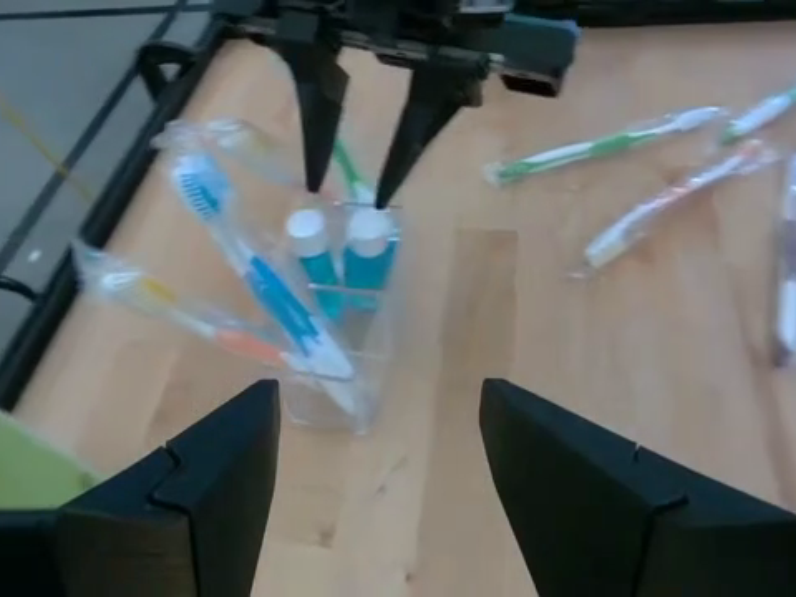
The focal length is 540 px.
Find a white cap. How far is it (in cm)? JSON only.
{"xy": [307, 223], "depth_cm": 31.9}
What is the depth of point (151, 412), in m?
0.372
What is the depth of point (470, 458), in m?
0.320
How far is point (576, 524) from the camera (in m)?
0.072
